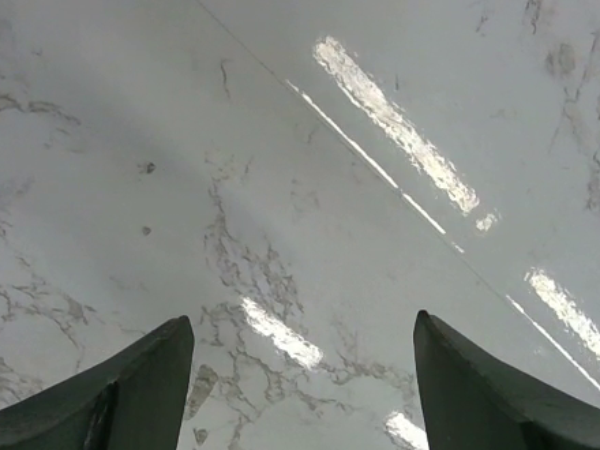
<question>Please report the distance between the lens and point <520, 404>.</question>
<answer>about 85 mm</answer>
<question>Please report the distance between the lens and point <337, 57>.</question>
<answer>about 191 mm</answer>
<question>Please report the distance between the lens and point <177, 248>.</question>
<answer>about 198 mm</answer>
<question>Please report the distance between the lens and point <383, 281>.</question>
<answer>about 219 mm</answer>
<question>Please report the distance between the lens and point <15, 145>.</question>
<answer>about 177 mm</answer>
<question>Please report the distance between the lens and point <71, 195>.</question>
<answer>about 185 mm</answer>
